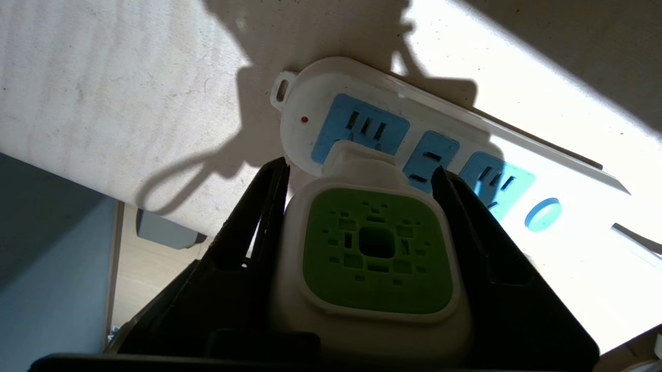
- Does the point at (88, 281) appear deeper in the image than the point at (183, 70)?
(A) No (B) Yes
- B
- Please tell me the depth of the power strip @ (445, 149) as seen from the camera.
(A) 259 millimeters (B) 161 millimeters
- B
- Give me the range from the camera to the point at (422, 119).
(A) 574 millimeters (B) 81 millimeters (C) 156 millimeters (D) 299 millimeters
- C
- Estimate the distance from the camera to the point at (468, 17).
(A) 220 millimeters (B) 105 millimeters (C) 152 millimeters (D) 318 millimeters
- C
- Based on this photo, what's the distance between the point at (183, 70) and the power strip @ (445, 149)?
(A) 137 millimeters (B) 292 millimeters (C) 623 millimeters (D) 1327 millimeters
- A
